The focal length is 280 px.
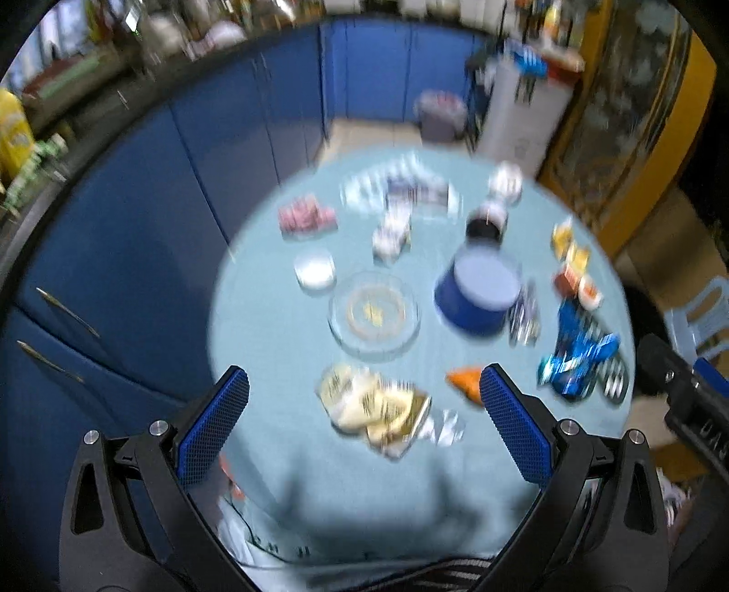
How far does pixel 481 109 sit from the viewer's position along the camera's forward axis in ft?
4.252

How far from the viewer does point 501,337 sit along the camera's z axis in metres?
0.249

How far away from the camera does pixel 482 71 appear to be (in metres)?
1.094

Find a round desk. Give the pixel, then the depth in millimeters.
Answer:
(274,456), 188 millimeters

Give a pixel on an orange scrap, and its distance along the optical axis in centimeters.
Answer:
[465, 383], 21.2 centimeters

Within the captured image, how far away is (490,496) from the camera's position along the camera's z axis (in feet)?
0.559

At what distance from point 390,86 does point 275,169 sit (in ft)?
3.658

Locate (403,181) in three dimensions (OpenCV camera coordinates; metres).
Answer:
(0.049, -0.140, 0.328)

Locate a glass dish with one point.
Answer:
[374, 312]

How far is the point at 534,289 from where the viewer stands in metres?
0.280

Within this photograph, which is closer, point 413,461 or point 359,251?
point 413,461

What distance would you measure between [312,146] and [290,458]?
1399 millimetres

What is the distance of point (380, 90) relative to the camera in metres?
1.427

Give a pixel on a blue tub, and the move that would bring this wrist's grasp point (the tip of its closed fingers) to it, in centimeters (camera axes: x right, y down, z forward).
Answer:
(476,292), offset (9.3, -3.5, 8.6)

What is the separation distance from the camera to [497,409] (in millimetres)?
90

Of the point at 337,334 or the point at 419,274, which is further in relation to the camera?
the point at 419,274

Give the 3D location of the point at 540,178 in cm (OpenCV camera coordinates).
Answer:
(97.4, -63.2, 122.5)

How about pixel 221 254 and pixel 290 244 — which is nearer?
pixel 290 244

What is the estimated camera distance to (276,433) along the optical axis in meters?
0.198

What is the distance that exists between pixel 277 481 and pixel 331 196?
32.0 cm

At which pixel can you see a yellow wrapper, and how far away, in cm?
[374,405], 18.9 cm

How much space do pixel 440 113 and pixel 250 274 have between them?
60.77 inches
